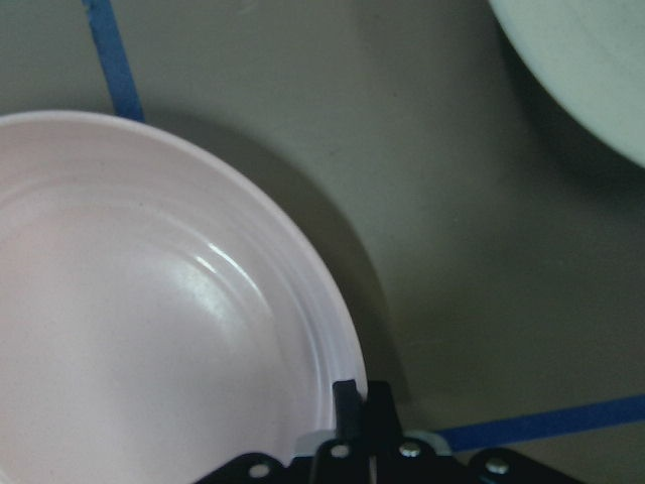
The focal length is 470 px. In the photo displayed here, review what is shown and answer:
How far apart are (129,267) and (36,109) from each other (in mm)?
71

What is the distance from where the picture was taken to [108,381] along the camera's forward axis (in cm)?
19.6

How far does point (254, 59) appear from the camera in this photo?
168 millimetres

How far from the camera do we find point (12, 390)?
7.85 inches

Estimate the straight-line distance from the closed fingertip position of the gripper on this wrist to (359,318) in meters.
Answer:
0.035

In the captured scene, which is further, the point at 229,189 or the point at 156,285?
the point at 156,285

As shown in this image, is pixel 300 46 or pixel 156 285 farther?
pixel 156 285

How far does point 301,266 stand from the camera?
16.9cm

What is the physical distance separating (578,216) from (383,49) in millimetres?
90

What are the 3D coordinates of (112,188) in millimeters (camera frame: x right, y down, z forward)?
(-82, -20, 178)

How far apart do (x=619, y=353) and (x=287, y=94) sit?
0.155m

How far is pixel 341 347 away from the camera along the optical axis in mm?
167

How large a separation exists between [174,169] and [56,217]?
0.196ft

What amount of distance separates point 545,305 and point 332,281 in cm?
8.0

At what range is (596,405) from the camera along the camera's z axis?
177 millimetres

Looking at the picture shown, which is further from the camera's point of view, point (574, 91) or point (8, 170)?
point (8, 170)

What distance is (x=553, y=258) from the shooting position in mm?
168

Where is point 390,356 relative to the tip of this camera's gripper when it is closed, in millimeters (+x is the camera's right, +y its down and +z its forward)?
(13, -13, 22)

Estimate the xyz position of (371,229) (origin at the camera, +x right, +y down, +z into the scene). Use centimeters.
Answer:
(1.7, -0.4, 17.4)

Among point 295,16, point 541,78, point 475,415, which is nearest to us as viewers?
point 541,78

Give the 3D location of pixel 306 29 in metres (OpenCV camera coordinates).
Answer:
(-0.007, -0.074, 0.164)

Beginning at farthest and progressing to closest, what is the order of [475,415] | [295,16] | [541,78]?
1. [475,415]
2. [295,16]
3. [541,78]

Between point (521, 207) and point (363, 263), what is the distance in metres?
0.060

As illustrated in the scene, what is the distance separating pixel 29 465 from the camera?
0.202 m

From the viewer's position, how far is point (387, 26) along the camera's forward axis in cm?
16.0

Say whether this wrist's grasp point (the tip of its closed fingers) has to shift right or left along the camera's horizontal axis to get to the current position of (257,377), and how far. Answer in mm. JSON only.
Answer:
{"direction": "left", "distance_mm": 40}

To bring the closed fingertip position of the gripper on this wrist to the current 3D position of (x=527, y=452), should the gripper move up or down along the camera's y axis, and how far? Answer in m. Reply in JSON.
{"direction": "down", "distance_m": 0.025}
